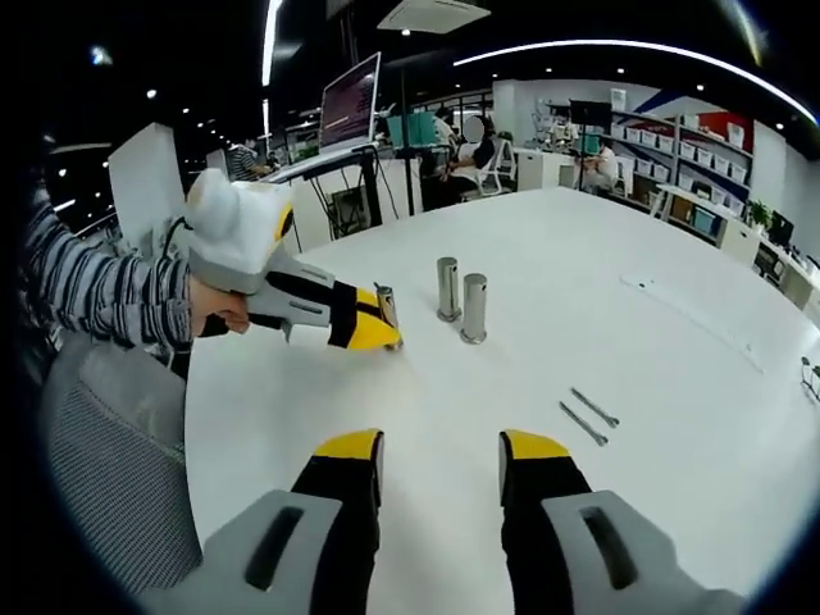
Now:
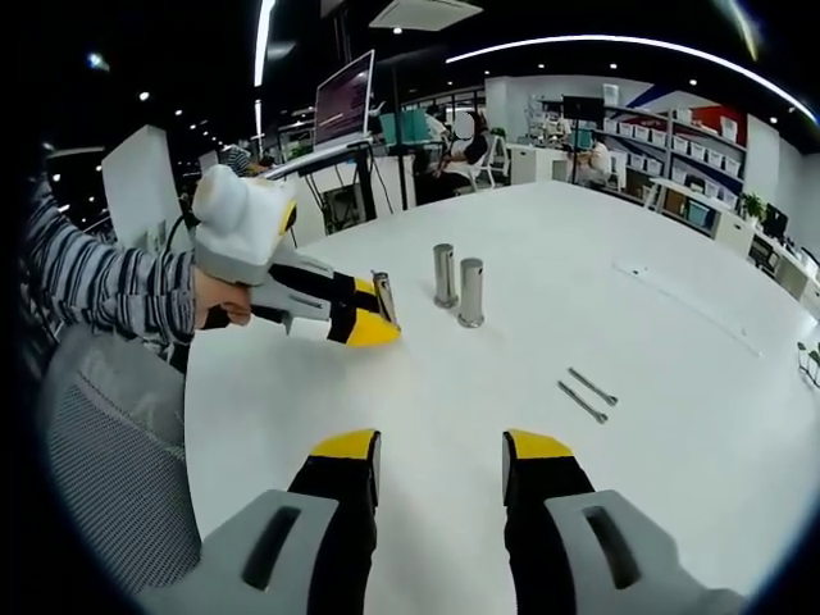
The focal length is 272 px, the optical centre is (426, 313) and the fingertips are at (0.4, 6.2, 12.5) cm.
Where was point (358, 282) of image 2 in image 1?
[360, 293]
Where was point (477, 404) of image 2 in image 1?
[477, 420]
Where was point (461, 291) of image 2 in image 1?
[464, 306]
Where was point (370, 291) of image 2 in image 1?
[373, 303]
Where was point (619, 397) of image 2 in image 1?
[621, 419]
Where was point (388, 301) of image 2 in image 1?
[391, 314]
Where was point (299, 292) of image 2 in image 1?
[299, 298]
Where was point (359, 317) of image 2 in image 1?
[360, 320]
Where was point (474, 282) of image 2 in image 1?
[478, 298]
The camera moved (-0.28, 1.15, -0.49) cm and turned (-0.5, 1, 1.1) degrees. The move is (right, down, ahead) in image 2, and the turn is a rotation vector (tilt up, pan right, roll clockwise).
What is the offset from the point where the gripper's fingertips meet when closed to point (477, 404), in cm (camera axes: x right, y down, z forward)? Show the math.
Match in image 1: (477, 420)
Lens distortion: too large to triangulate
Depth ~ 19.1 cm
Right of the camera ~ 3.8 cm
Down from the camera ~ 6.8 cm
From the fingertips = (right, down, depth) - fingertips = (3.8, 6.8, 19.1) - (0.4, 6.2, 12.5) = (3.4, 0.6, 6.6) cm
Is that point where the fingertips would close? no
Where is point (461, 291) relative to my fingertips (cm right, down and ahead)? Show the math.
Match in image 1: (464, 306)
Lens distortion: small
With the camera's turn undone = (464, 306) rotated by (0.5, -1, -1.1) degrees = (459, 303)
Parallax in y = 303 - 291 = 12 px
Pixels from centre = 303 - 313 = -10 px
Depth = (focal length * move down - pixels from centre * move ahead) / parallax = (272 * 1.15 - (-10) * (-0.49)) / 12 = (312.8 - 4.9) / 12 = 307.9 / 12 = 25.7 cm
Right of the camera = (x - centre x) * depth / focal length = (461 - 426) * 25.7 / 272 = 3.3 cm
Down from the camera = (y - centre y) * depth / focal length = (291 - 313) * 25.7 / 272 = -2.1 cm
From the fingertips = (right, down, depth) - fingertips = (3.3, -2.1, 25.7) - (0.4, 6.2, 12.5) = (2.9, -8.3, 13.2) cm
Is that point where the fingertips would close? no
